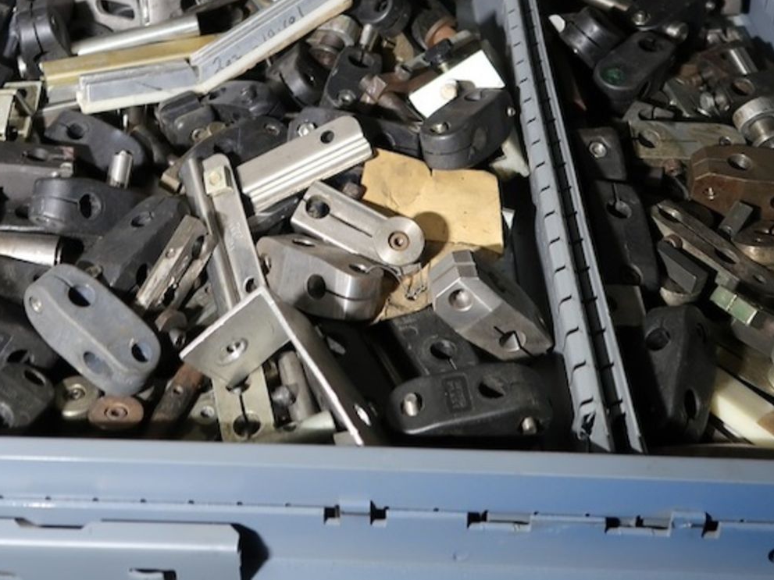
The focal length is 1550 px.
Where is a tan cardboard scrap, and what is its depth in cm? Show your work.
Pixel: (434, 213)
Edge pixels: (421, 161), (427, 306)
Span in the image = sqrt((427 - 421)**2 + (306 - 161)**2) = 145 px
Actual span ~ 7.2 cm
Distance = focal length * actual span / span in the image = 1550 * 7.2 / 145 = 77.0 cm
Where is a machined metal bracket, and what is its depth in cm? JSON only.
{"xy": [271, 26], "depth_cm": 85.8}
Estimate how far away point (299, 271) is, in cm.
72.9
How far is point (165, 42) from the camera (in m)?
0.879
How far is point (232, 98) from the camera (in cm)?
83.8
